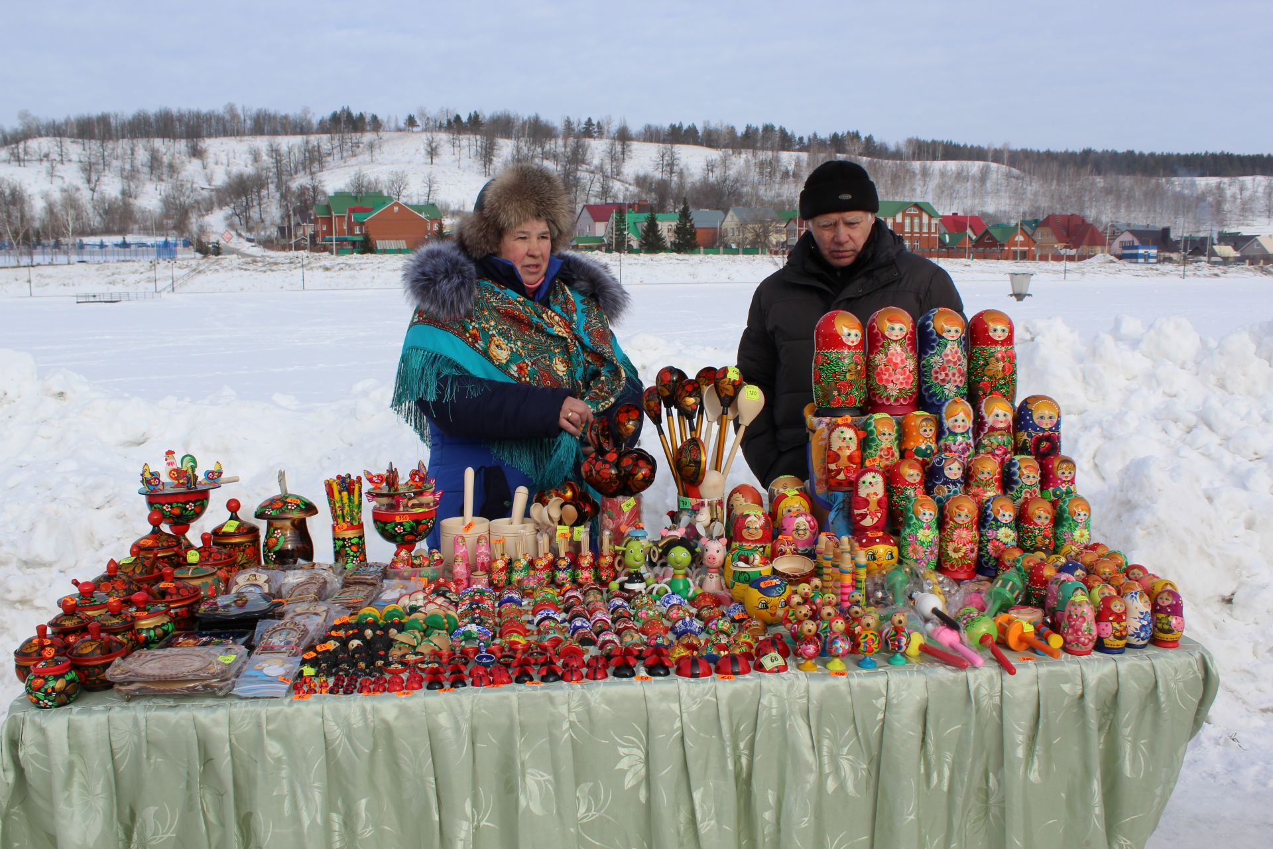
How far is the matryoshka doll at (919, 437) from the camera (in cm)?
229.5
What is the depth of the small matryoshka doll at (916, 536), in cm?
217.6
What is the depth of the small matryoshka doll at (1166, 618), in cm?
195.1
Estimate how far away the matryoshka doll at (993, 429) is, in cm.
229.9
